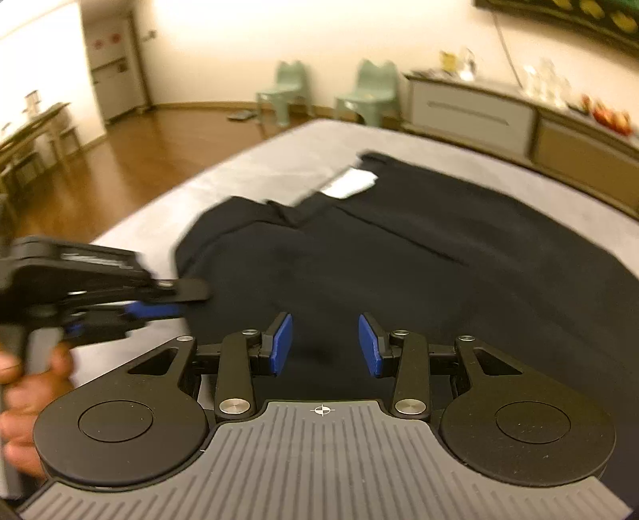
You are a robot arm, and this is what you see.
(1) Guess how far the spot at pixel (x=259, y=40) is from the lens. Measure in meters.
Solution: Approximately 2.016 meters.
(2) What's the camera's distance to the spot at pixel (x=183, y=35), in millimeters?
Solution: Approximately 2565 millimeters.
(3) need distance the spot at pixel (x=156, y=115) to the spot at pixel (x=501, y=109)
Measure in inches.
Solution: Approximately 166.2 inches.
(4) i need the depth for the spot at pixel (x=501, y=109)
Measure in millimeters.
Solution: Approximately 989 millimeters.
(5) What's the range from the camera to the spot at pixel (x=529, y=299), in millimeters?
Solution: Approximately 186 millimeters.
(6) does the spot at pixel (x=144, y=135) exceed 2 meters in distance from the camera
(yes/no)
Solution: Yes.
